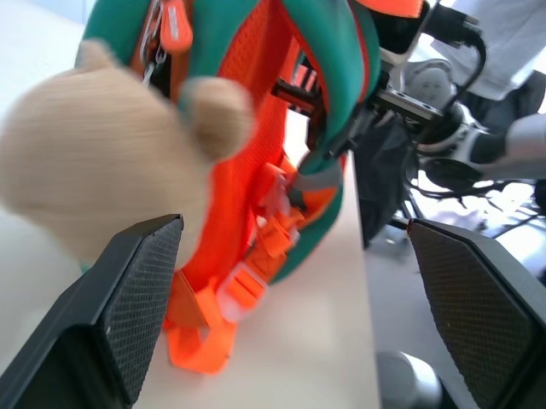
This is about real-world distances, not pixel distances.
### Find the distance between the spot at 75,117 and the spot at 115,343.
74 millimetres.

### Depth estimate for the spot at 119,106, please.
106 millimetres.

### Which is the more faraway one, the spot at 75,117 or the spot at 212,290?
The spot at 212,290.

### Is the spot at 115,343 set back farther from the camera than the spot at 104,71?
No.

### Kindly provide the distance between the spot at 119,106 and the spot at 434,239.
101 millimetres.

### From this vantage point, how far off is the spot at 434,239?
88 millimetres.

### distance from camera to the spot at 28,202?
108 millimetres.

